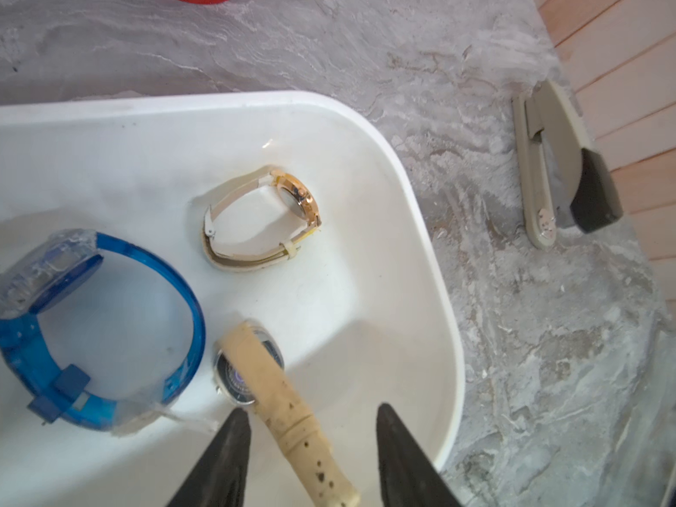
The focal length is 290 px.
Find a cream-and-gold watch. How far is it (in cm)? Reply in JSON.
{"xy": [300, 204], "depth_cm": 16.1}
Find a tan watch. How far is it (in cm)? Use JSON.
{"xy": [264, 379], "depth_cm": 12.9}
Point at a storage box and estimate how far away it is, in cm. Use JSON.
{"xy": [377, 280], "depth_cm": 16.1}
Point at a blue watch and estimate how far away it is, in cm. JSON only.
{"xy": [40, 276], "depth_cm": 10.2}
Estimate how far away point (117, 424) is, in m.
0.12
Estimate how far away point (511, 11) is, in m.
0.33
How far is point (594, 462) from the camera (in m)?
0.27
